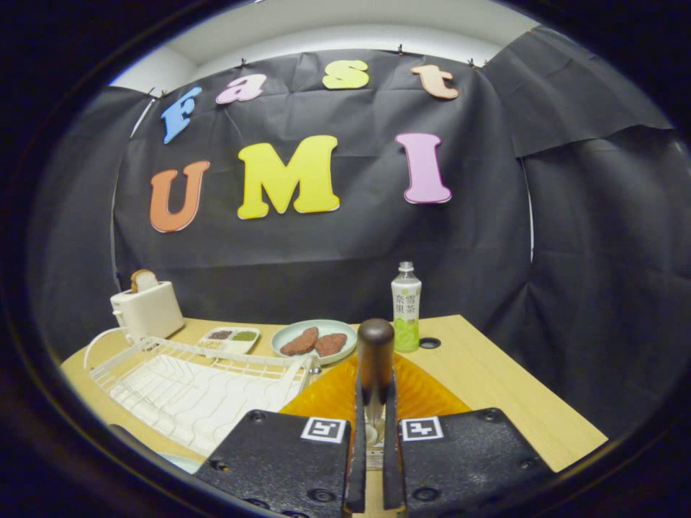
Q1. Give me the depth of the spot at pixel 556,242. Tell me briefly.
A1. About 21.2 in.

Q2. Give me the depth of the small rectangular white tray at 230,338. Tell me briefly.
A2. About 21.0 in.

Q3. Give me the depth of the round pale-green dish at 287,339. Tell me briefly.
A3. About 21.2 in.

Q4. Give me the depth of the spot at pixel 317,179. Tell me briefly.
A4. About 28.3 in.

